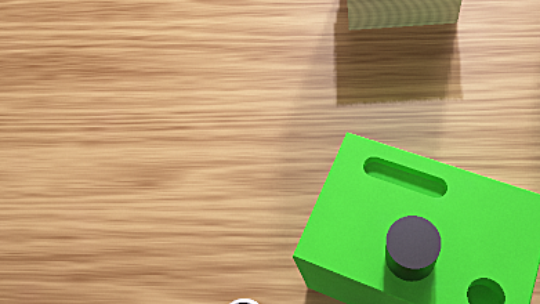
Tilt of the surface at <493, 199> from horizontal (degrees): 0 degrees
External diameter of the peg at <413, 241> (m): 0.018 m
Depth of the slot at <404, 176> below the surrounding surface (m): 0.005 m
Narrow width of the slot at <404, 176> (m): 0.009 m
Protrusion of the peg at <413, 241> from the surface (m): 0.018 m
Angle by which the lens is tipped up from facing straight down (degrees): 28 degrees
